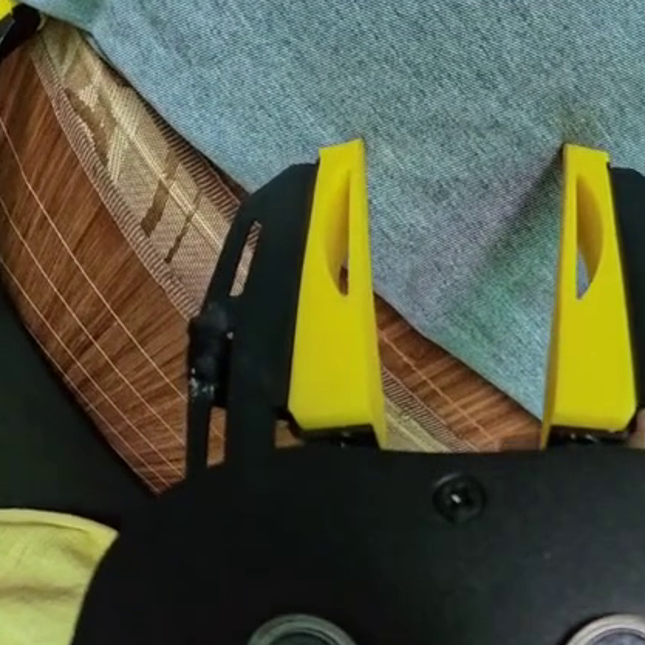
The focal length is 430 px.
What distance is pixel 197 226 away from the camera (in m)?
0.25

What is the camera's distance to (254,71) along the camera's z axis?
17.7 cm

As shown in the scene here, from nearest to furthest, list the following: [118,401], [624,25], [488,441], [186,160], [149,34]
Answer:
[624,25], [149,34], [186,160], [488,441], [118,401]

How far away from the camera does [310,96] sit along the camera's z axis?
0.576 ft

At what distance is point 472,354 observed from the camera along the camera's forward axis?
0.729ft

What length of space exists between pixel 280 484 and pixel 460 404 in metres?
0.22

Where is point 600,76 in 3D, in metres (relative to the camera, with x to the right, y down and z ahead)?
(0.110, -0.095, 0.126)

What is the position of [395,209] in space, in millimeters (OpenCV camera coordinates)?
(32, -51, 191)

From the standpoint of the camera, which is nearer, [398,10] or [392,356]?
[398,10]

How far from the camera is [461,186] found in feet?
0.57

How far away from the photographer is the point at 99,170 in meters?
0.25

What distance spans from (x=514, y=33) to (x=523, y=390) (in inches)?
7.35

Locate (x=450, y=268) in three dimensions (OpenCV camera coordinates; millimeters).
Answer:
(60, -24, 199)

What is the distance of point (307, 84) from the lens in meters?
0.17

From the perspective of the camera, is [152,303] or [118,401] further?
[118,401]

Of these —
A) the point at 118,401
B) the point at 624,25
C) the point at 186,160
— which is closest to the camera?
the point at 624,25

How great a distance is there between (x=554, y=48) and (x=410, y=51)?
0.202 feet

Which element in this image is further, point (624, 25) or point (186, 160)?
point (186, 160)

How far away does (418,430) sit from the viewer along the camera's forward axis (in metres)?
0.29

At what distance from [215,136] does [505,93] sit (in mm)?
137

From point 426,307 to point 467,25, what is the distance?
134mm

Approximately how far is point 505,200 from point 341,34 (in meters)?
0.10

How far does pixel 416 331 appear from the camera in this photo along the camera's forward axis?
0.24 metres
